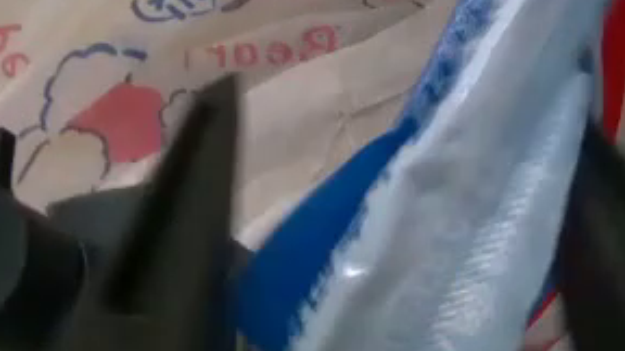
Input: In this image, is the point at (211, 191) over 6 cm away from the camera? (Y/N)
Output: Y
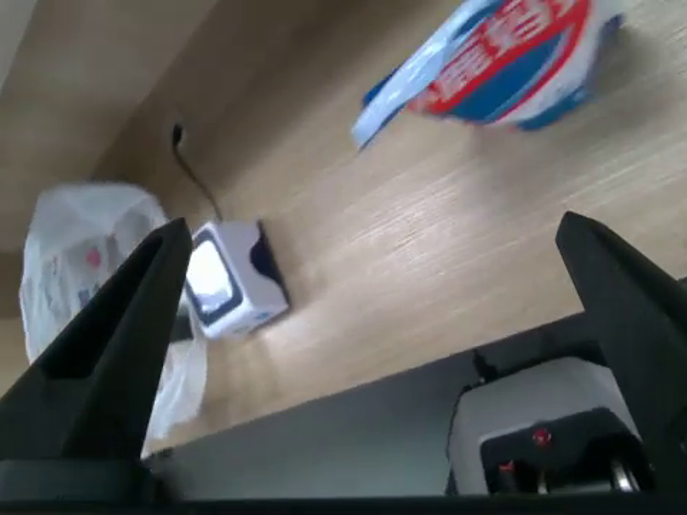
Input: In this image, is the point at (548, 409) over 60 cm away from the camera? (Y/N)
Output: Y
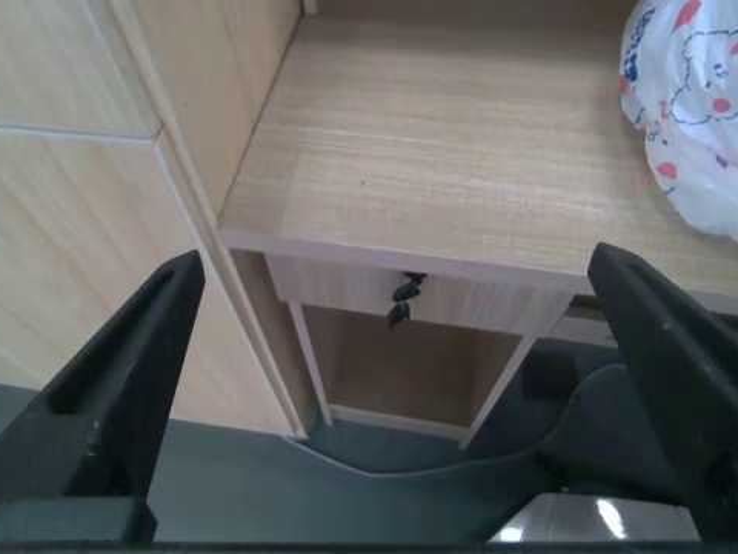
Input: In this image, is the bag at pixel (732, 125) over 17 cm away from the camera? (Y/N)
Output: Y
